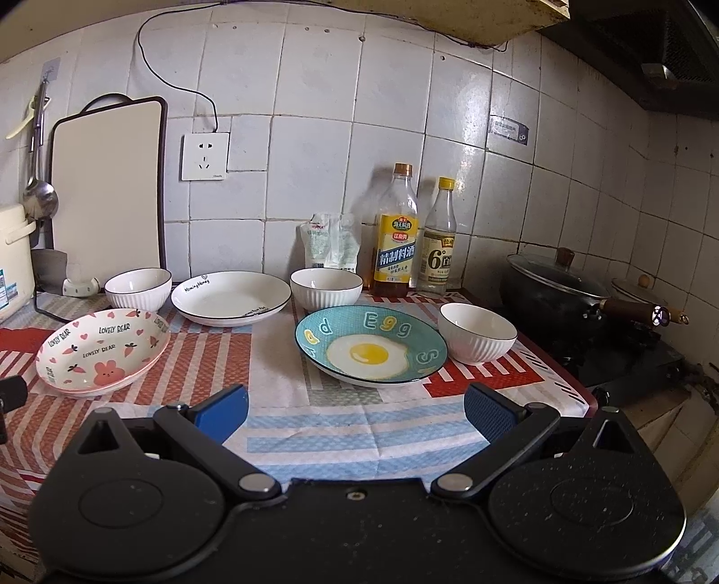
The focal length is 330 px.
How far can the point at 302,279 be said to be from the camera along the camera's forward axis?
561 mm

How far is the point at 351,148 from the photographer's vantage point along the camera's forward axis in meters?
0.588

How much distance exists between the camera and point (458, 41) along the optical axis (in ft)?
1.701

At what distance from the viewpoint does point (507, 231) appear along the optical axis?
2.438ft

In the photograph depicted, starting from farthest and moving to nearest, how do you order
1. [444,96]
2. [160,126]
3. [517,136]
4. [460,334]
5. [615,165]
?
1. [615,165]
2. [517,136]
3. [444,96]
4. [160,126]
5. [460,334]

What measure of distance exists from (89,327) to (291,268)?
1.326 feet

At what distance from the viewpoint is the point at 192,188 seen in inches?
21.47

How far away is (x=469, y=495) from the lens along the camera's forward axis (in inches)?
2.08

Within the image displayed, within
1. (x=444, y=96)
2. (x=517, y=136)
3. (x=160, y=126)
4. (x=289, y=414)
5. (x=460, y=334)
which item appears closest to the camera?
(x=289, y=414)

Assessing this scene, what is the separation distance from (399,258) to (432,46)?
468 millimetres

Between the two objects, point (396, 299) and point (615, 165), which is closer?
point (396, 299)

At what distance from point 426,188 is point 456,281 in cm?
23.5

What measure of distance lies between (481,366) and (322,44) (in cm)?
63.3

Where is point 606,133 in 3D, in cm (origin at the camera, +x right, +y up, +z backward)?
(75.8, 53.6, -68.2)

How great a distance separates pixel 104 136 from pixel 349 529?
708mm

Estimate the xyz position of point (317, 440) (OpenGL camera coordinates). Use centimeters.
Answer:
(-3.6, -12.2, -29.9)

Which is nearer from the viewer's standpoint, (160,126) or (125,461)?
(125,461)

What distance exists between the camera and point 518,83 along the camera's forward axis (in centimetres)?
58.3

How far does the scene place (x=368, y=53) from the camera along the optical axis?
0.506 metres

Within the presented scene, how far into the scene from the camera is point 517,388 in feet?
1.331

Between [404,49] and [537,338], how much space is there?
64.4 cm

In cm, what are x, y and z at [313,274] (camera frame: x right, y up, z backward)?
(-7.2, 6.5, -58.0)

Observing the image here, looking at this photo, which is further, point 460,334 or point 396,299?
point 396,299
